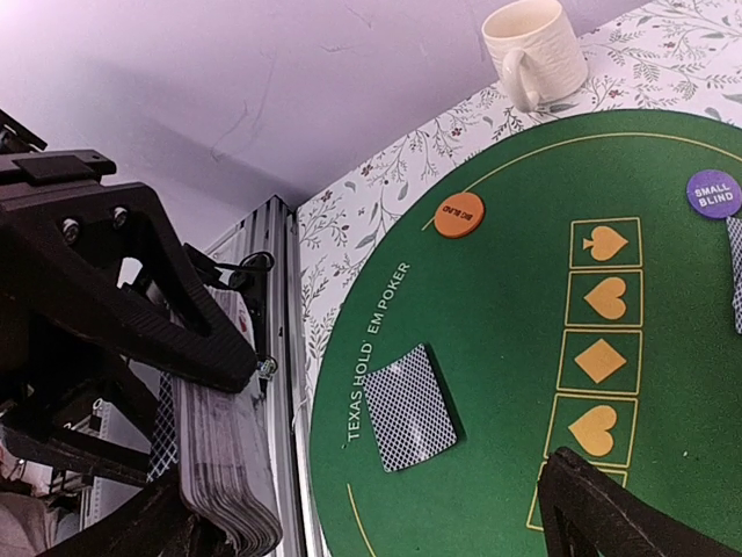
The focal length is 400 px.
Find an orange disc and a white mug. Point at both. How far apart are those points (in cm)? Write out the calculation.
Orange disc: at (459, 214), depth ≈ 35.1 cm
White mug: at (545, 58), depth ≈ 31.8 cm
Offset across the image ≈ 17.7 cm
Depth offset = 35.1 - 31.8 = 3.3 cm
Total distance = sqrt(offset across the image^2 + depth offset^2) = sqrt(17.7^2 + 3.3^2) = 18.0 cm
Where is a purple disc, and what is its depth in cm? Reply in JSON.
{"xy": [714, 202], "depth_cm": 21.1}
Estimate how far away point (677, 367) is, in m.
0.189
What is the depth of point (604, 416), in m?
0.205
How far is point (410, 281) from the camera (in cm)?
35.0
